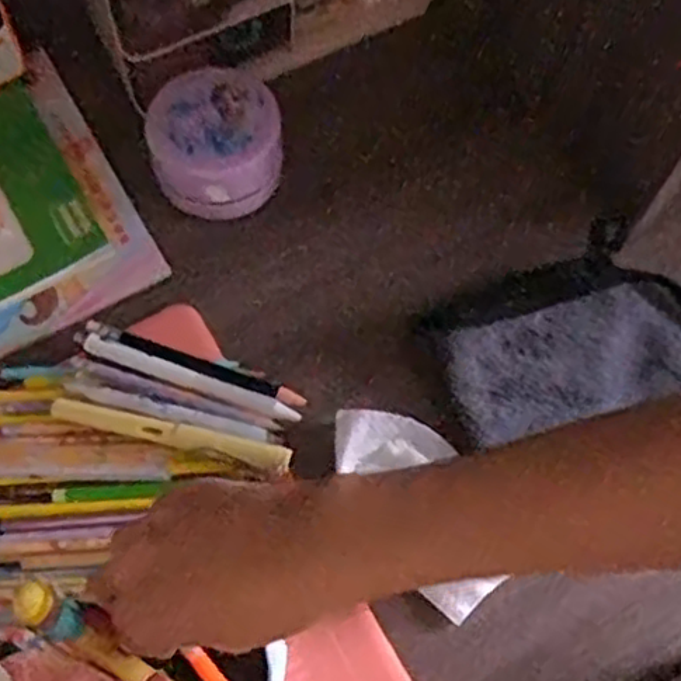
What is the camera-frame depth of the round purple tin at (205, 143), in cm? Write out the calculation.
Edges: (213, 66), (213, 220)
Physical size across the line of sight ≈ 9.7 cm
Size in the image = 220 − 66 = 154 px
Focal length ≈ 870 px
Depth = focal length × physical size / size in the image = 870 × 9.7 / 154 = 54.8 cm
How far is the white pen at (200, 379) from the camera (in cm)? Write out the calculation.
Edges: (81, 337), (300, 414)
Physical size across the line of sight ≈ 13.5 cm
Size in the image = √((300 − 81)² + (414 − 337)²) = 232 px
Depth = focal length × physical size / size in the image = 870 × 13.5 / 232 = 50.6 cm
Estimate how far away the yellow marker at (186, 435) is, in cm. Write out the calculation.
Edges: (51, 408), (289, 462)
Physical size across the line of sight ≈ 13.7 cm
Size in the image = √((289 − 51)² + (462 − 408)²) = 244 px
Depth = focal length × physical size / size in the image = 870 × 13.7 / 244 = 48.8 cm
